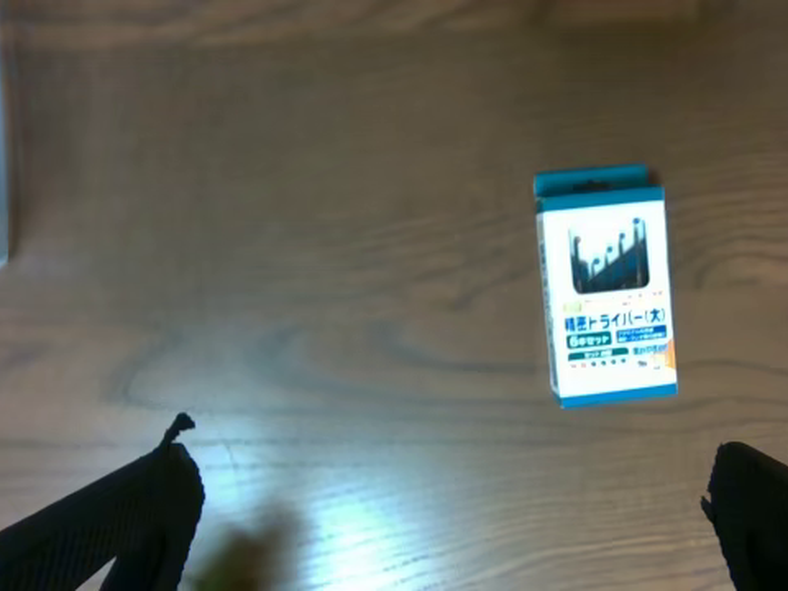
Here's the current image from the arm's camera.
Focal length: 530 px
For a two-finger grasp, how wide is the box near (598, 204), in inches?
About 3.1 in.
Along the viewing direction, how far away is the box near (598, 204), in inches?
About 12.9 in.
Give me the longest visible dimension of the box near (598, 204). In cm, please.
About 15.0 cm.
